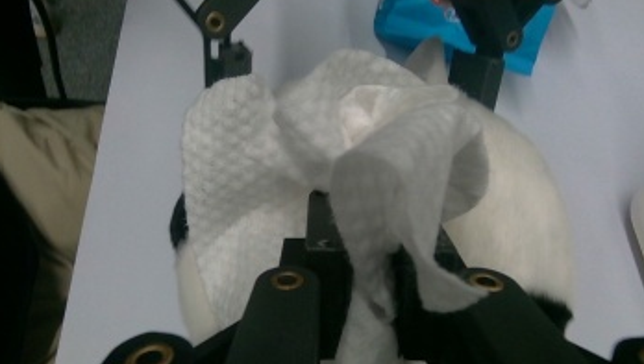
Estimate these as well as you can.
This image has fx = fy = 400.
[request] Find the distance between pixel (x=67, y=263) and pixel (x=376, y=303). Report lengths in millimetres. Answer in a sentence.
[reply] The estimated distance from pixel (x=376, y=303) to pixel (x=67, y=263) is 313 millimetres.
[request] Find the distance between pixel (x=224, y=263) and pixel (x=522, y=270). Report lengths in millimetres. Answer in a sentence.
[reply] The estimated distance from pixel (x=522, y=270) to pixel (x=224, y=263) is 76 millimetres.
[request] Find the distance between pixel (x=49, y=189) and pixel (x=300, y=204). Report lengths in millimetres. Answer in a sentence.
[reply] The estimated distance from pixel (x=300, y=204) to pixel (x=49, y=189) is 278 millimetres.
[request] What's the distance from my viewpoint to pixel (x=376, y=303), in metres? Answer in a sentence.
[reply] The range from the camera to pixel (x=376, y=303) is 0.079 metres.
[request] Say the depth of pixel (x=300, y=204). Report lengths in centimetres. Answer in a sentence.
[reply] In this image, the depth of pixel (x=300, y=204) is roughly 10.5 centimetres.
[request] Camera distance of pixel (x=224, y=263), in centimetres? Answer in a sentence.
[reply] Pixel (x=224, y=263) sits 11.0 centimetres from the camera.
